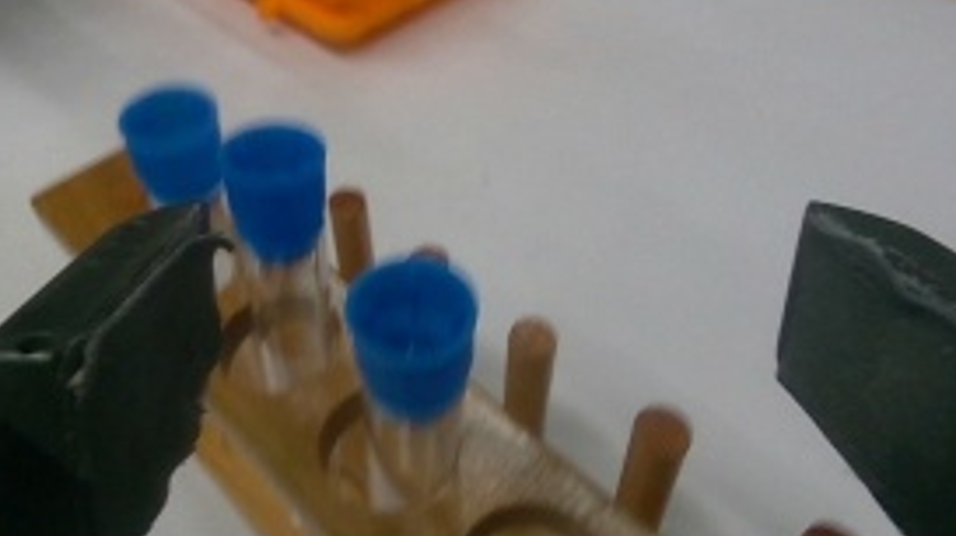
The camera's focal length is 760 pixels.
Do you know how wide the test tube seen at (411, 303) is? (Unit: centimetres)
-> 1.2 cm
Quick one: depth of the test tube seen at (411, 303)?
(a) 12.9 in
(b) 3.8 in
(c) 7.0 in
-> (b) 3.8 in
